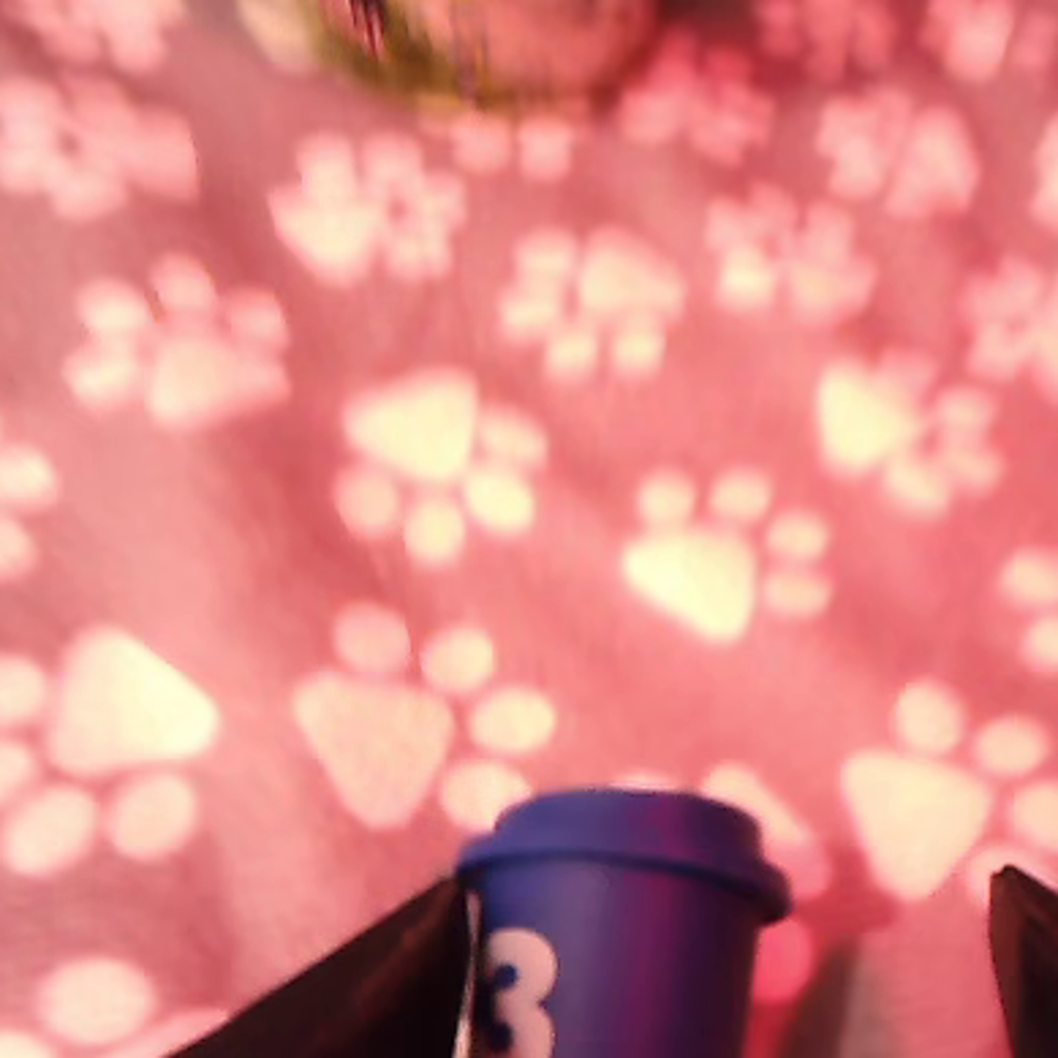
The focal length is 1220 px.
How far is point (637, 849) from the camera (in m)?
0.11
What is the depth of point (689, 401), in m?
0.19
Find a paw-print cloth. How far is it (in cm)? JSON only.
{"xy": [694, 520], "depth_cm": 17.5}
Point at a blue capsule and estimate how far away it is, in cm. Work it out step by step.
Pixel: (616, 1040)
Opposite edges: (469, 1032), (744, 1036)
Size in the image = sqrt((744 - 469)**2 + (1036 - 1032)**2) = 275 px
Real size ~ 2.5 cm
Distance from the camera = focal length * real size / size in the image = 1220 * 2.5 / 275 = 11.1 cm
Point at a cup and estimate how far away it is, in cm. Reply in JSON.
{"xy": [480, 31], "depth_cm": 21.0}
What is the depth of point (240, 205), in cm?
19.1
